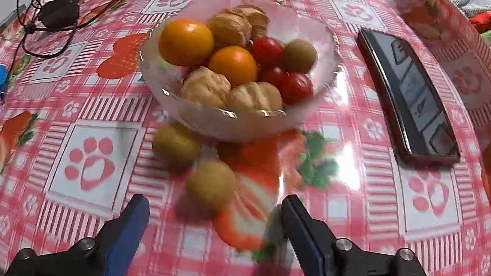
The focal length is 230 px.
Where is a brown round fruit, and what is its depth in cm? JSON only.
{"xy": [210, 184], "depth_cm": 11.1}
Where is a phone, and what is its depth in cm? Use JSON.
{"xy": [406, 94], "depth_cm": 14.2}
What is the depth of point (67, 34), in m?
0.27
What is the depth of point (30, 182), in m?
0.14
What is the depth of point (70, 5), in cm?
27.3
